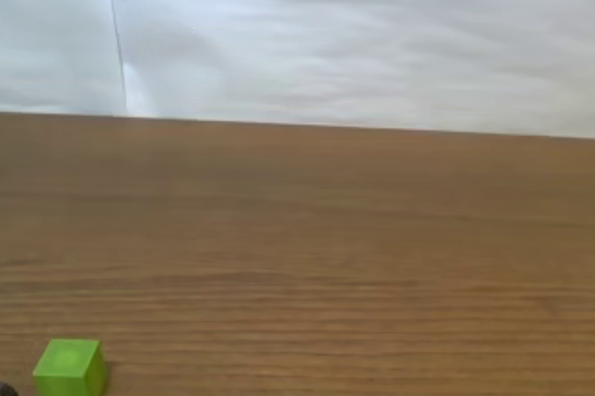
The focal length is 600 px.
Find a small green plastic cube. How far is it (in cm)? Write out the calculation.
Location: (72, 369)
Opposite edges: (33, 375), (107, 375)
Span in pixels = 107 - 33 = 74 px
Real span ~ 3.6 cm
Distance = focal length * real span / span in pixels = 600 * 3.6 / 74 = 29.2 cm
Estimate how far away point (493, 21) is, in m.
0.576
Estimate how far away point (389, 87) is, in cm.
61.9
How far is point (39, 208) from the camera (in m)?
0.487
